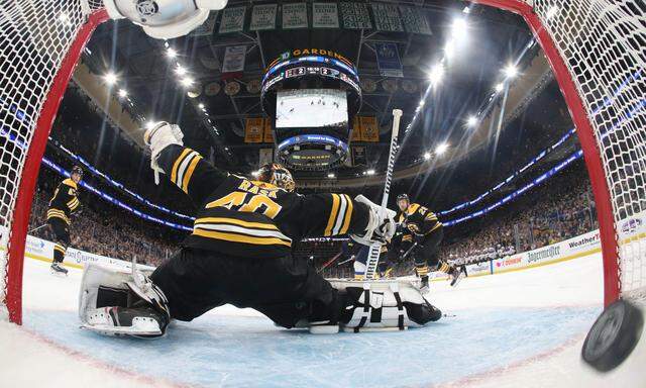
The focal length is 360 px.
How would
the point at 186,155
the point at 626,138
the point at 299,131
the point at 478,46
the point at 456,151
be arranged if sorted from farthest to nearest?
the point at 456,151, the point at 478,46, the point at 299,131, the point at 186,155, the point at 626,138

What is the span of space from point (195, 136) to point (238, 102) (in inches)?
147

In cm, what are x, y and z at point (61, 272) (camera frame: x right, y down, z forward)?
(-343, 102, 475)

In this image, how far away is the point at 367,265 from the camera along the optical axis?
9.59ft

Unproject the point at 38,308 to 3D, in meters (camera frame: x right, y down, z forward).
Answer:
(-1.44, 0.58, 1.85)

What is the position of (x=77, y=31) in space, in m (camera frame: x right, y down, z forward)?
(-1.01, -0.67, 1.50)

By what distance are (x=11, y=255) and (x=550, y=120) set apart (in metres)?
15.0

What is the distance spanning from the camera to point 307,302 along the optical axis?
1.75 meters

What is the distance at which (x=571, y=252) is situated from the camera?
277 inches

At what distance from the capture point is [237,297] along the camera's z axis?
1613mm

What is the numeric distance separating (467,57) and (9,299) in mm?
12706

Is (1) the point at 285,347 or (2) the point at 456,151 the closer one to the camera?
(1) the point at 285,347

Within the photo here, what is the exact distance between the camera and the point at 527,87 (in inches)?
491

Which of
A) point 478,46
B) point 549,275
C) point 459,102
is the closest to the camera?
point 549,275

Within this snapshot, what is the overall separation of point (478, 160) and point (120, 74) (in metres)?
15.3

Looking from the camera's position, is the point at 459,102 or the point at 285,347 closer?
the point at 285,347

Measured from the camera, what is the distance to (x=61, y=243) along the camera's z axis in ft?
16.6

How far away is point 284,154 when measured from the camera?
9625mm

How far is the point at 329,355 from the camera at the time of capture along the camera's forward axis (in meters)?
1.32

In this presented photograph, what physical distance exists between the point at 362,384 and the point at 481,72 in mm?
13198

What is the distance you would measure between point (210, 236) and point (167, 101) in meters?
13.8

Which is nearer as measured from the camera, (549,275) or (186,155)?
(186,155)

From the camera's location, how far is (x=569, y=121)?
11578mm
